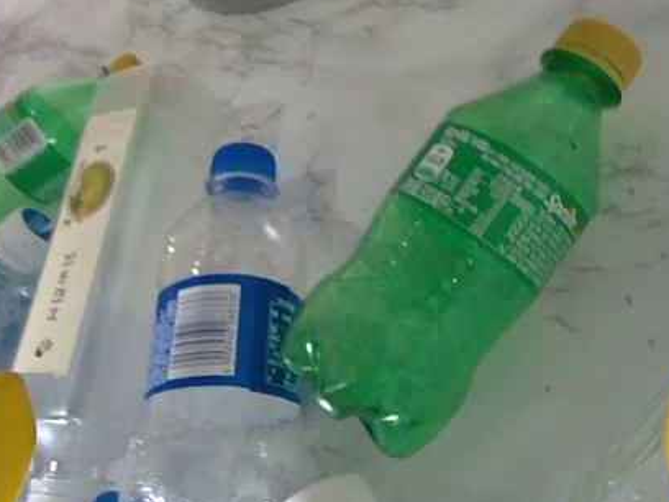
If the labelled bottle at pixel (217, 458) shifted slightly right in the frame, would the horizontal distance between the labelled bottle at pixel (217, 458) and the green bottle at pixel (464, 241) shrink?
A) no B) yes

B

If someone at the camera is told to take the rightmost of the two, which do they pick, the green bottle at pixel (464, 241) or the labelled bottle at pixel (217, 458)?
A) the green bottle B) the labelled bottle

A

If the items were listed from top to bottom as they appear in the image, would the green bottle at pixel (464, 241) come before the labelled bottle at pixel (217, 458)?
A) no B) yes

B

